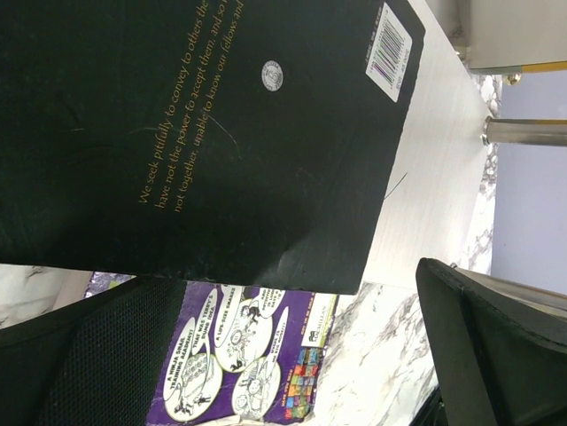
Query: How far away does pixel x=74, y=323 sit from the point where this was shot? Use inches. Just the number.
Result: 3.5
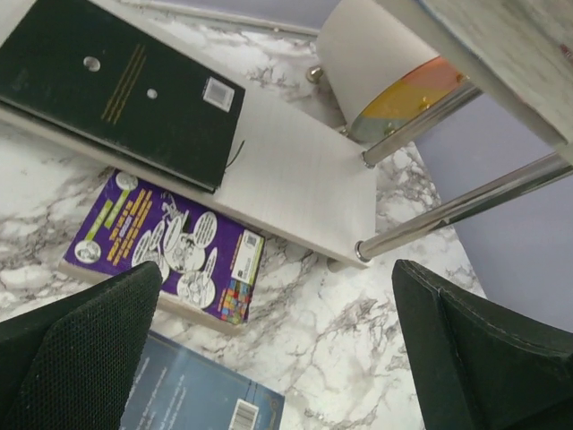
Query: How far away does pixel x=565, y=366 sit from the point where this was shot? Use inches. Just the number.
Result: 2.2
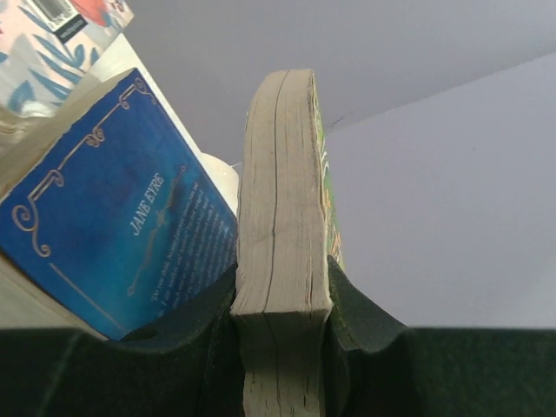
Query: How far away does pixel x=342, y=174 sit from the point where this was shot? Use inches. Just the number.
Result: 28.6
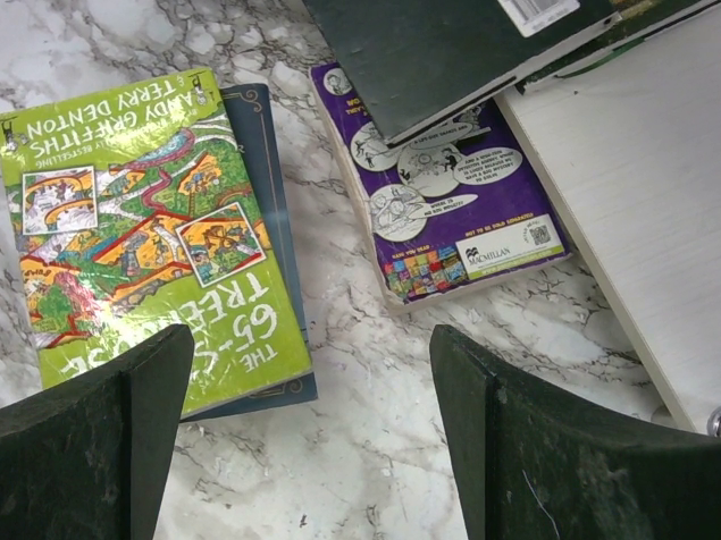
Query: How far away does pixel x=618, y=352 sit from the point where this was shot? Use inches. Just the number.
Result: 13.5
